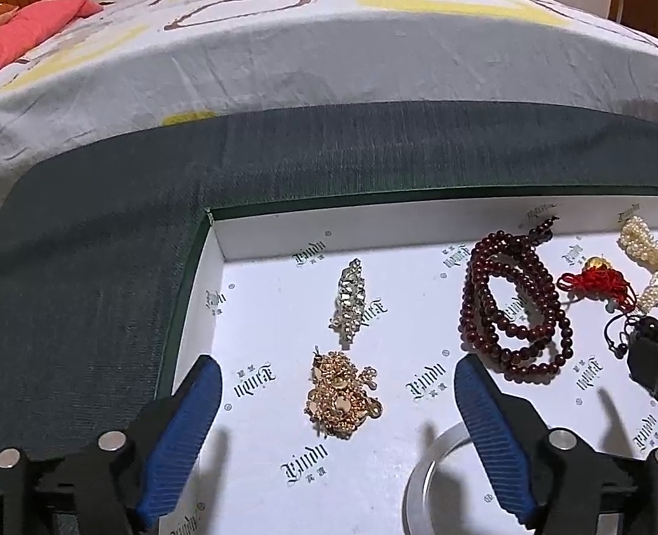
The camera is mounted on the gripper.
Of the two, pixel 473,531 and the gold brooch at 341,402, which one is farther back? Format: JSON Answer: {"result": "gold brooch at 341,402"}
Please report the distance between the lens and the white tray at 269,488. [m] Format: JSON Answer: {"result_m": 0.127}
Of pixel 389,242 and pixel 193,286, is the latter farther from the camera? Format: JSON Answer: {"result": false}
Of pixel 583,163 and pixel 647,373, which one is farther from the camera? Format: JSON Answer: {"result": "pixel 583,163"}
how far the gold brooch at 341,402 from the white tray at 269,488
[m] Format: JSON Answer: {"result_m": 0.043}
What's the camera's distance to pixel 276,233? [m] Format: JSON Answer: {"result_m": 0.194}
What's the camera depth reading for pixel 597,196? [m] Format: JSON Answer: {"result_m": 0.183}
